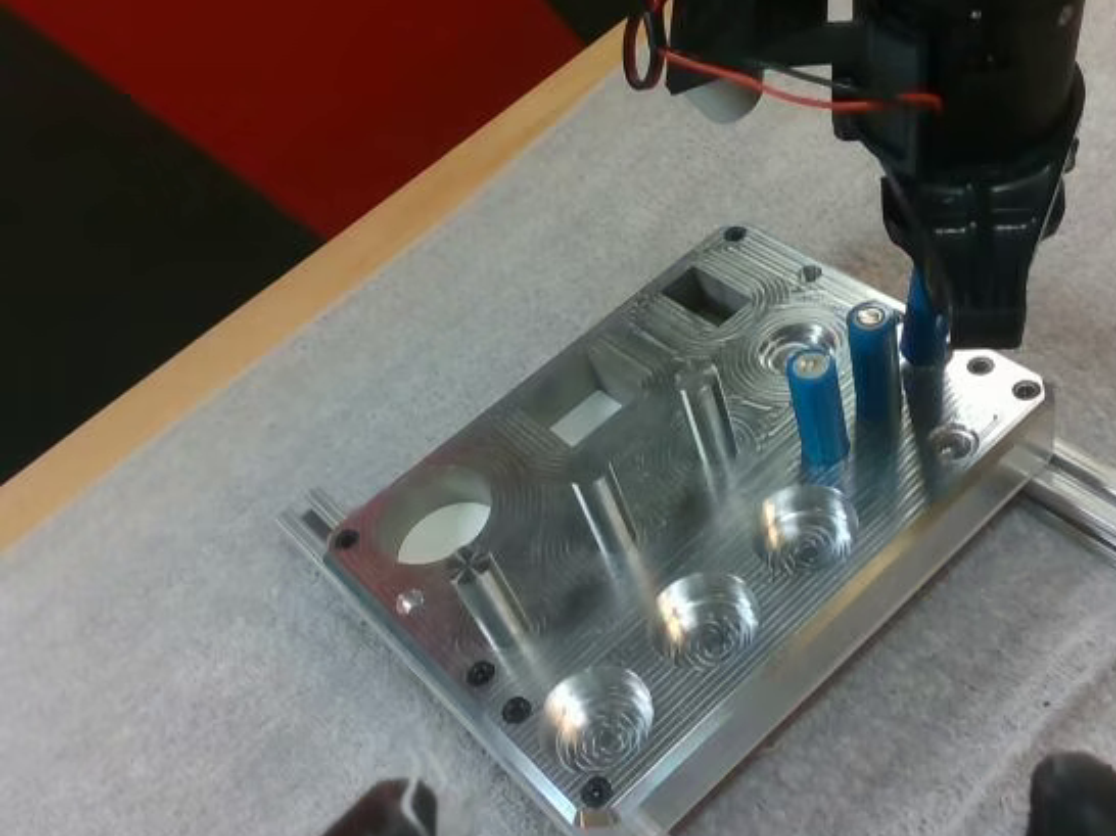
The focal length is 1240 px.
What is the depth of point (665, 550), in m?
0.454
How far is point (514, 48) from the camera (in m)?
1.099
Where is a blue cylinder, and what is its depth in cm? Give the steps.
Location: (810, 370)
Edge pixels: (793, 411), (841, 403)
Span in pixels = sqrt((841 - 793)**2 + (411 - 403)**2) = 49 px
True span ~ 1.7 cm
Distance from the camera = focal length * true span / span in pixels = 1240 * 1.7 / 49 = 43.0 cm
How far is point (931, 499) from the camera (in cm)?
44.4
